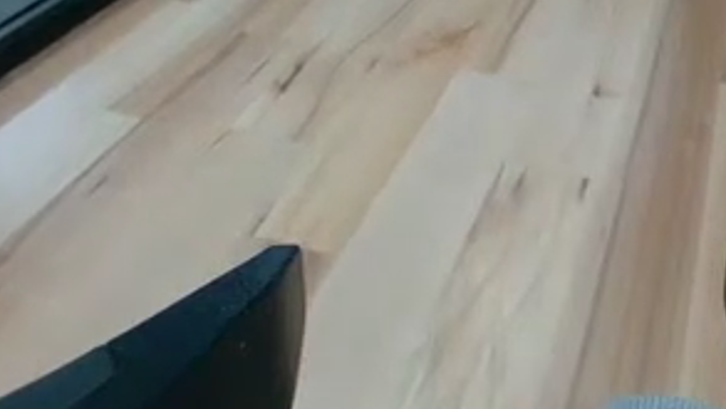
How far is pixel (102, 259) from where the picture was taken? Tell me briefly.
12.6 inches.
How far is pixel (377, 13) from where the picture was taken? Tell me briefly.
18.2 inches.
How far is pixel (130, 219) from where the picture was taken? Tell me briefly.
13.3 inches.
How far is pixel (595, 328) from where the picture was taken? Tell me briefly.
10.8 inches.
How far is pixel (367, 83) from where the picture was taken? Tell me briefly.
16.0 inches.
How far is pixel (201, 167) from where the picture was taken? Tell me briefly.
14.2 inches.
